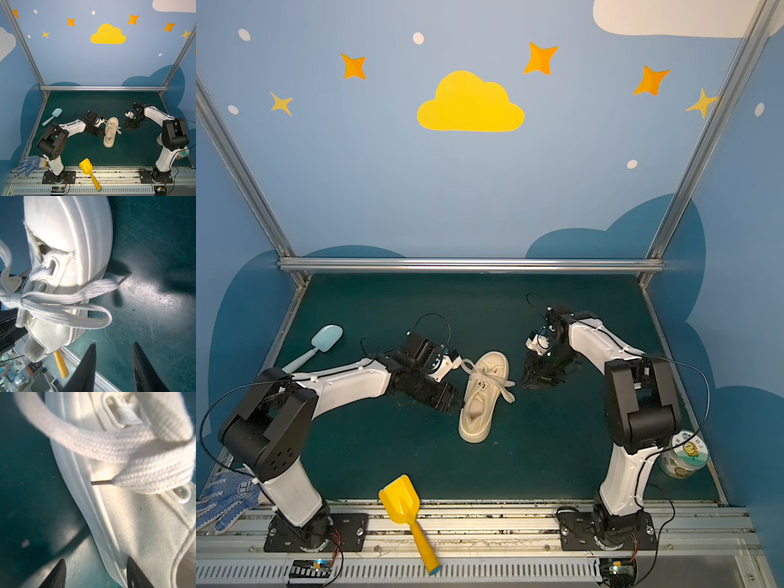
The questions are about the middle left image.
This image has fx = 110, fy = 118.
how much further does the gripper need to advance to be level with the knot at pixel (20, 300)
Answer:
About 1.1 inches.
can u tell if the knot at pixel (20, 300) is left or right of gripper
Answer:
The knot at pixel (20, 300)? left.
